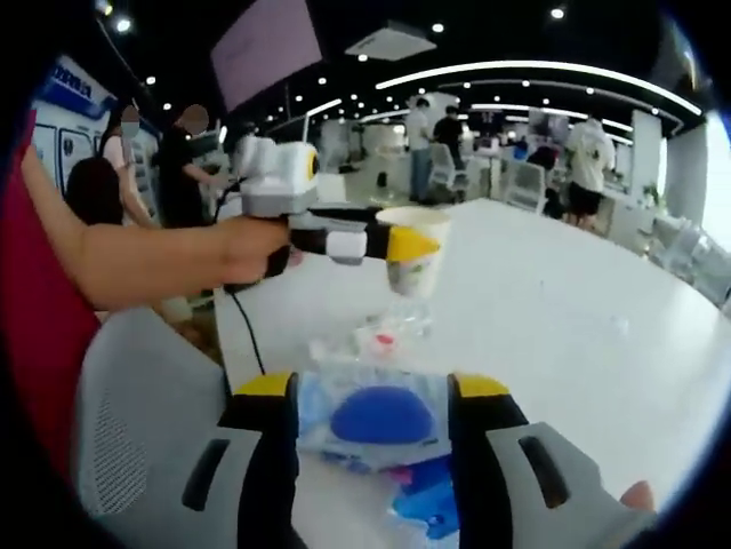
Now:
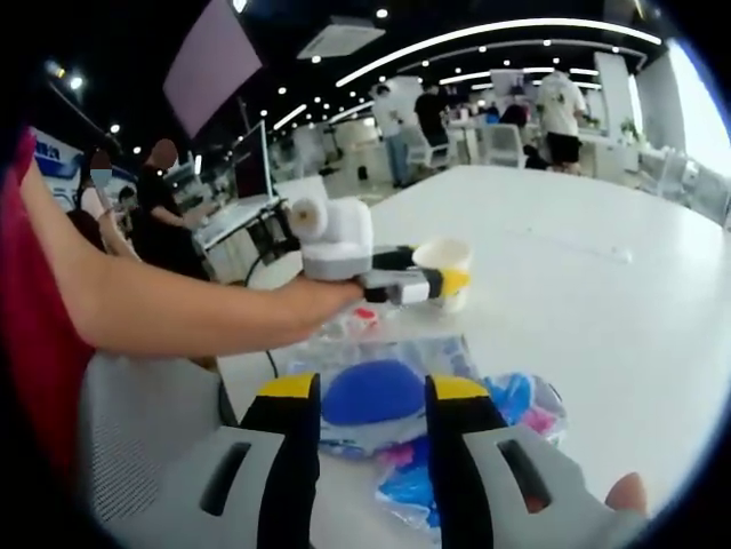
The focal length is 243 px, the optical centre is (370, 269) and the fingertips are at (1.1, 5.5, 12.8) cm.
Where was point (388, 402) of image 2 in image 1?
[396, 427]
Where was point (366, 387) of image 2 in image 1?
[377, 409]
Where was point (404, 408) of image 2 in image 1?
[410, 435]
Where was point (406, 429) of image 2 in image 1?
[410, 453]
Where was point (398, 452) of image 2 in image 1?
[401, 473]
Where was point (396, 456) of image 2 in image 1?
[400, 477]
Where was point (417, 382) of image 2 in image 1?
[425, 412]
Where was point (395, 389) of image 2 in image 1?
[404, 416]
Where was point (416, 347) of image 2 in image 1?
[428, 381]
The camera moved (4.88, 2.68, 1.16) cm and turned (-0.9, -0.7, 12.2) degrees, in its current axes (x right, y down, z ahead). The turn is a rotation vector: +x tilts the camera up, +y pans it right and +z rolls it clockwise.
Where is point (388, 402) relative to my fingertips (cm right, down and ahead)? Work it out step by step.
Match in image 1: (396, 427)
Lens distortion: too large to triangulate
Depth by eye: about 20.9 cm
Right of the camera: about 1.8 cm
Down from the camera: about 12.7 cm
From the fingertips = (right, down, depth) - fingertips = (1.8, 12.7, 20.9) - (1.1, 5.5, 12.8) = (0.7, 7.2, 8.1) cm
Between the fingers? no
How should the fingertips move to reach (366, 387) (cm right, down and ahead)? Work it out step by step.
Match in image 1: (377, 409)
Lens distortion: too large to triangulate
Depth by eye: about 23.1 cm
Right of the camera: about -0.4 cm
Down from the camera: about 12.2 cm
From the fingertips = (right, down, depth) - fingertips = (-0.4, 12.2, 23.1) - (1.1, 5.5, 12.8) = (-1.5, 6.7, 10.3) cm
Between the fingers? no
